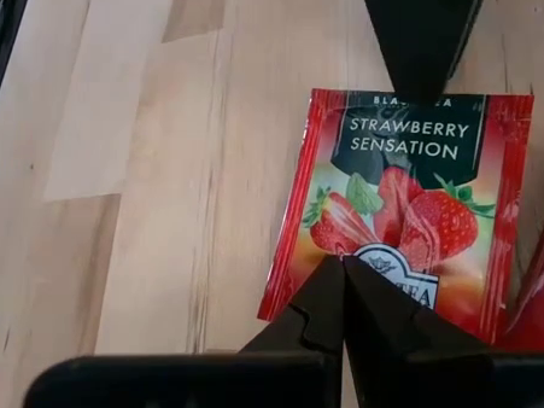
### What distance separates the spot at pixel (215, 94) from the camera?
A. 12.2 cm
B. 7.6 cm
A

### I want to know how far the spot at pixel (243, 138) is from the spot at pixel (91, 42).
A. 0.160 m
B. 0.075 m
B

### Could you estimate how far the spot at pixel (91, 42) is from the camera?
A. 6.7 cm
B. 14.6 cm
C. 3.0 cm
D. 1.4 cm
B

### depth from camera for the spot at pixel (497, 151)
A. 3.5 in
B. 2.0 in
A

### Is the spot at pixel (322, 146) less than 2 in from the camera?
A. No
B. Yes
A

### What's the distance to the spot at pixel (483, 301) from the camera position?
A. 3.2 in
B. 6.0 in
A

